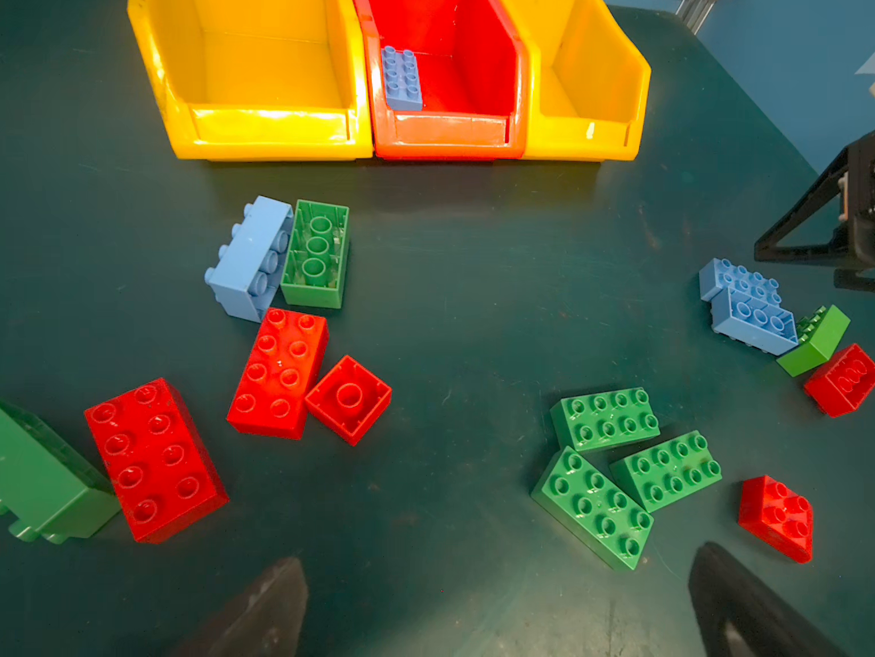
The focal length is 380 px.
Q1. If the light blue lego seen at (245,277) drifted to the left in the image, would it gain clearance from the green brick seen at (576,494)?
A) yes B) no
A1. A

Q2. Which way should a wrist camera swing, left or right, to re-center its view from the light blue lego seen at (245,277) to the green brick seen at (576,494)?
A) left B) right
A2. B

